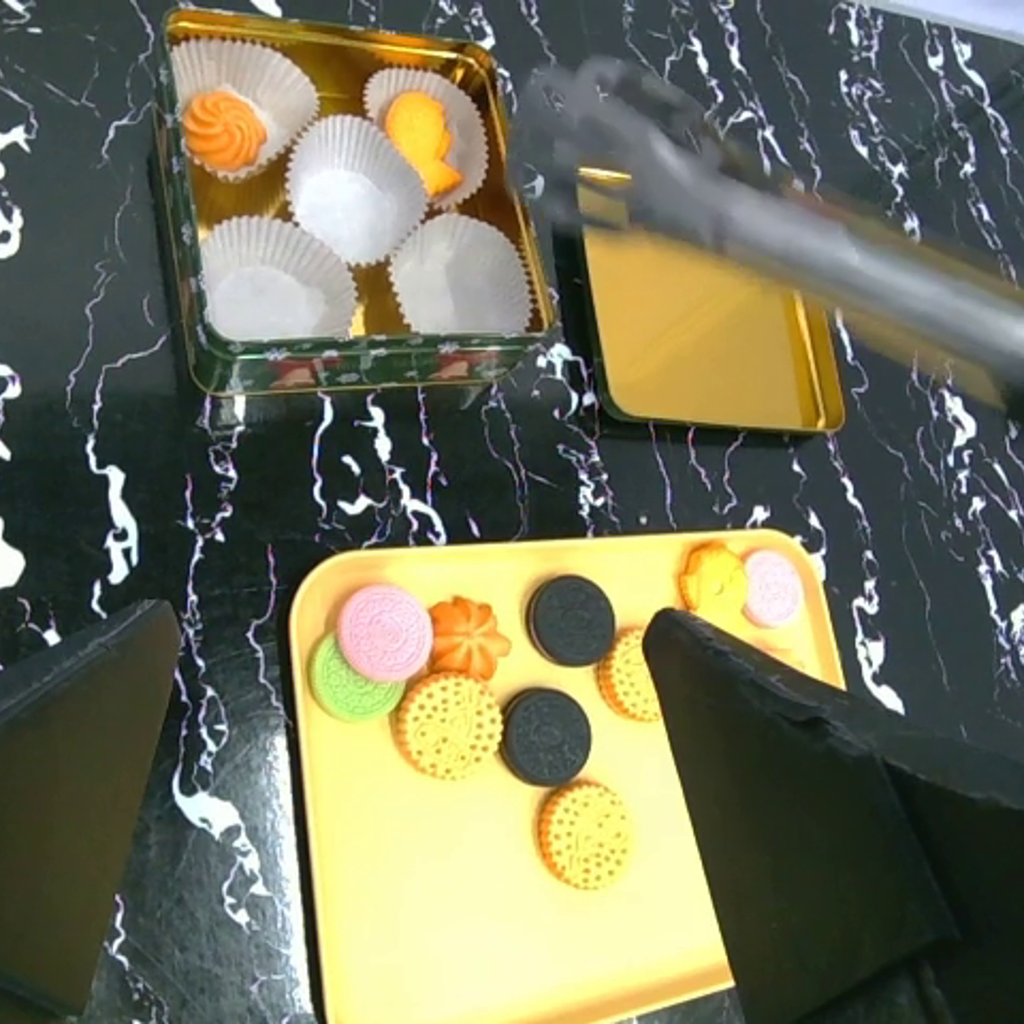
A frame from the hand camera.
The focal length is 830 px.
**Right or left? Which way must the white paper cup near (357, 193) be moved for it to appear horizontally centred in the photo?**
right

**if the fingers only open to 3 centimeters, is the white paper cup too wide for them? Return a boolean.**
true

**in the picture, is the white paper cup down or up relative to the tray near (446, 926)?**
up

